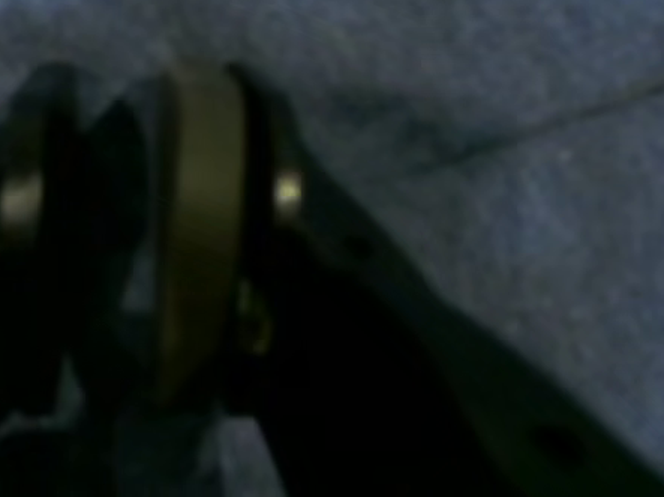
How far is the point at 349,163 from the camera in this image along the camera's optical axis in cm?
12.8

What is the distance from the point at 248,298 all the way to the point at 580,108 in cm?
7.3

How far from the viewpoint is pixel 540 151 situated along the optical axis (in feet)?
0.453

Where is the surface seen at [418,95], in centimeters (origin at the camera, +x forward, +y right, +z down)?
(12.6, 1.2, -2.3)

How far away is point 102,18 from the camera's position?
0.107 meters

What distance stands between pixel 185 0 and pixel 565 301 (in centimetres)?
7.9

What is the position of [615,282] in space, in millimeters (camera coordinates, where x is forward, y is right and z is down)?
(148, 45, 5)

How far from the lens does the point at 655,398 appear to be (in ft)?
0.513

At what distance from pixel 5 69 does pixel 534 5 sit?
0.258 feet

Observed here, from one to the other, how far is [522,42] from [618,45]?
0.017 m

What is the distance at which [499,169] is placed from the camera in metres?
0.136

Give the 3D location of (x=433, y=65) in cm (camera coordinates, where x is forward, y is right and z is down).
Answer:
(12.6, 1.4, -2.8)

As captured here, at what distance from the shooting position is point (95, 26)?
107 mm

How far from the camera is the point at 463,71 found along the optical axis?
0.419ft

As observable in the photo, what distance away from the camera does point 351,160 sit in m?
0.127

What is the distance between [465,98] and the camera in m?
0.129
